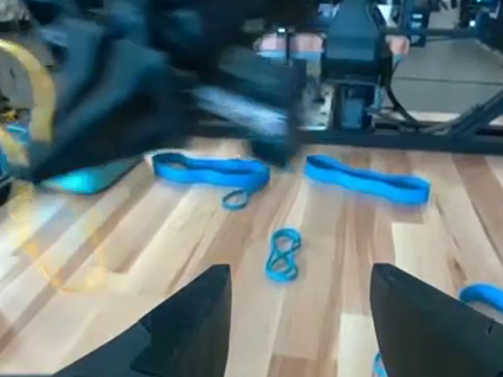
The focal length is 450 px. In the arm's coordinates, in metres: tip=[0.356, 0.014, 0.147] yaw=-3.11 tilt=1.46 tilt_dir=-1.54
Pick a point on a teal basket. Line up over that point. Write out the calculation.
Teal basket: pixel (100, 181)
Where the gripper would land: below the image
Offset right in the image ≈ -0.193 m
Offset up in the image ≈ 0.369 m
Image right, in the arm's axes = (cos(yaw), sin(yaw)) = (cos(-3.11), sin(-3.11)) = (-1.000, -0.032)
Image up, in the arm's axes = (-sin(yaw), cos(yaw)) = (0.032, -1.000)
Move = offset right × image right + offset up × image up = -0.193 × (-1.000, -0.032) + 0.369 × (0.032, -1.000) = (0.205, -0.363) m
New position = tip + move = (0.356, 0.014) + (0.205, -0.363) = (0.561, -0.349) m
Length of the move = √(0.205² + (-0.363)²) = 0.417 m
Lined up already (within 0.02 m)? 0.417 ≥ 0.02, so no
